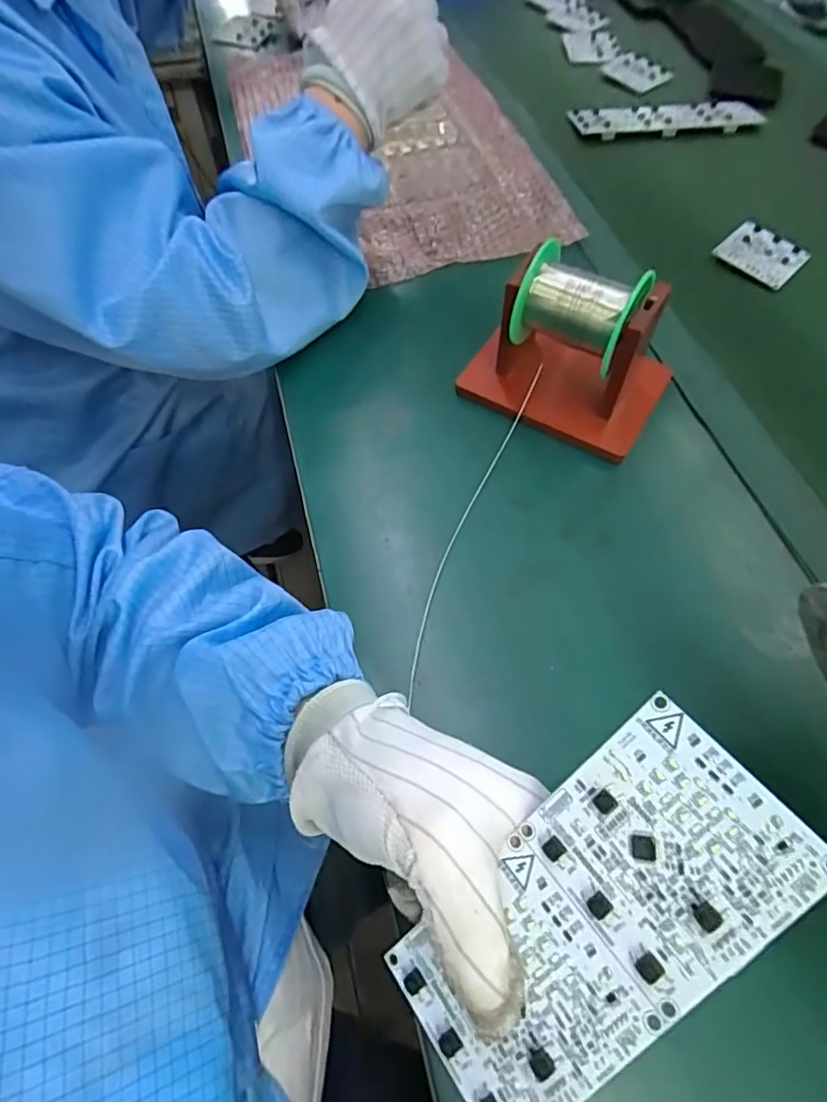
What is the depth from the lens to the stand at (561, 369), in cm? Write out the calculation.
Edge pixels: (502, 303), (671, 378)
Real size across the view: about 12.9 cm
Size in the image = sqrt((671 - 502)^2 + (378 - 303)^2) = 185 px
Focal length: about 560 px
Depth = focal length * real size / size in the image = 560 * 12.9 / 185 = 39.0 cm
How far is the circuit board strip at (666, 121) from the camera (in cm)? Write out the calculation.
Edge pixels: (572, 126), (763, 114)
Real size across the view: about 21.6 cm
Size in the image = sqrt((763 - 572)^2 + (126 - 114)^2) = 191 px
Depth = focal length * real size / size in the image = 560 * 21.6 / 191 = 63.3 cm
